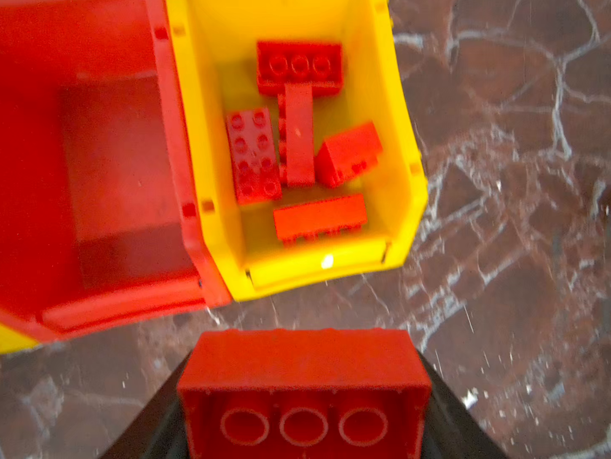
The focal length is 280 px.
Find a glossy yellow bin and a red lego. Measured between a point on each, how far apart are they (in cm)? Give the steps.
Glossy yellow bin: at (237, 2), depth: about 17.1 cm
Red lego: at (350, 150), depth: about 16.5 cm
Gap in the image plane: about 10.7 cm
Depth gap = 17.1 - 16.5 = 0.6 cm
Straight-line distance = sqrt(gap in the image plane^2 + depth gap^2) = sqrt(10.7^2 + 0.6^2) = 10.7 cm
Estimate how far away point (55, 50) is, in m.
0.181
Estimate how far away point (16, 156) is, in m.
0.172
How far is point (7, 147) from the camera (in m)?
0.166
